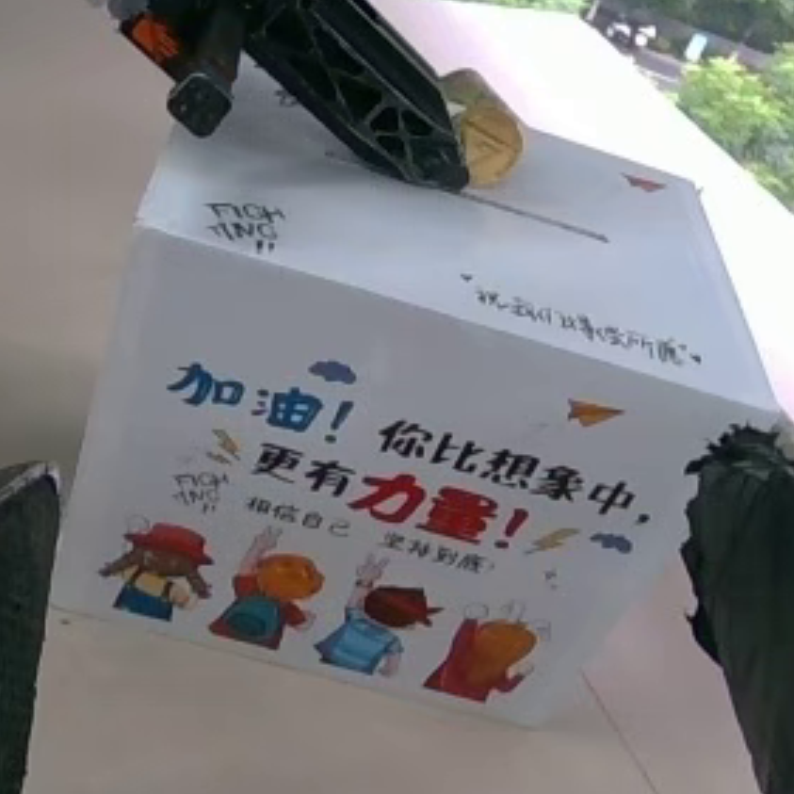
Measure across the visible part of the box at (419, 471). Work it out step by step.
True size ~ 16.4 cm
Opposite edges: (368, 685), (487, 190)
Size in pixels = sqrt((487 - 368)**2 + (685 - 190)**2) = 509 px
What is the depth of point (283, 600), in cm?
34.9
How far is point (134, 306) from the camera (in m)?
0.29
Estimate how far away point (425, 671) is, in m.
0.36
